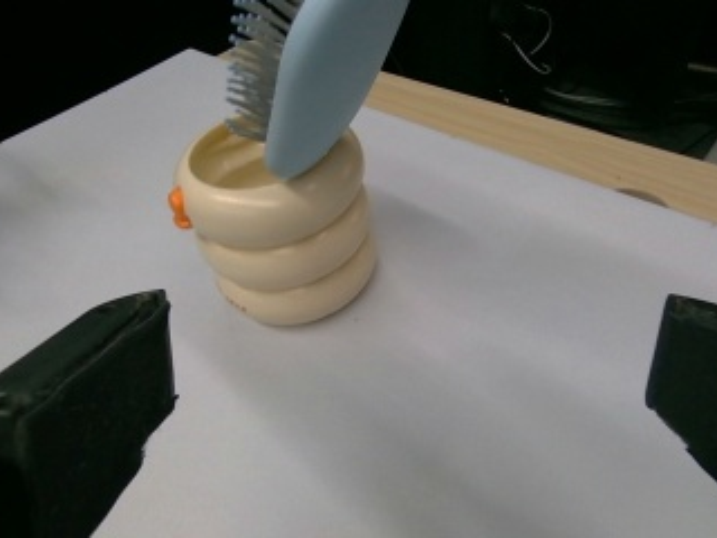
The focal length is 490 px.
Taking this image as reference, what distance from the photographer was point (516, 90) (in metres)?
1.551

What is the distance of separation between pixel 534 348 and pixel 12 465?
25.2 cm

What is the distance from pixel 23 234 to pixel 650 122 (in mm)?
1689

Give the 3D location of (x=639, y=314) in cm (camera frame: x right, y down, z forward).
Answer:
(15.7, 2.6, 27.1)

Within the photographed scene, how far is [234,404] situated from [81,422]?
21.4 cm

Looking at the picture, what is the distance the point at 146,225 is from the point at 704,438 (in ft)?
1.267

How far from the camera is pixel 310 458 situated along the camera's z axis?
24.0 cm

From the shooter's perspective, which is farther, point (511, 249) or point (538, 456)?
point (511, 249)

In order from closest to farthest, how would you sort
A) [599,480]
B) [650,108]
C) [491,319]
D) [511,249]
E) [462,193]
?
[599,480] → [491,319] → [511,249] → [462,193] → [650,108]

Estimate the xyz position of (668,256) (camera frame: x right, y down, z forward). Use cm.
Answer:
(19.0, -0.8, 29.6)

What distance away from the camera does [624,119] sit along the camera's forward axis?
1.541 metres

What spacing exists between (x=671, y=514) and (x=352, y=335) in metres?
0.172

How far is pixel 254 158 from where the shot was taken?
0.993 ft

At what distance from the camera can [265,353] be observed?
28.7 centimetres

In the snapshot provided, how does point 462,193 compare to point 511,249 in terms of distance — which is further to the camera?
point 462,193

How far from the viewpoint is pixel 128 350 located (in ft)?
0.234

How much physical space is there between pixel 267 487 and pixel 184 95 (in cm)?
45.1

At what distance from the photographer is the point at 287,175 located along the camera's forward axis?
221 mm

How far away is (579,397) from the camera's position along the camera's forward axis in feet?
0.796

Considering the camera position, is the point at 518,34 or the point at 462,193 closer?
the point at 462,193

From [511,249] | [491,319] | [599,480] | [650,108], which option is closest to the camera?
[599,480]

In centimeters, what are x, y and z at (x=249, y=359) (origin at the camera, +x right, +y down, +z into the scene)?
(-6.4, 5.3, 28.5)

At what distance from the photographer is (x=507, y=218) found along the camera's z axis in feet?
1.107
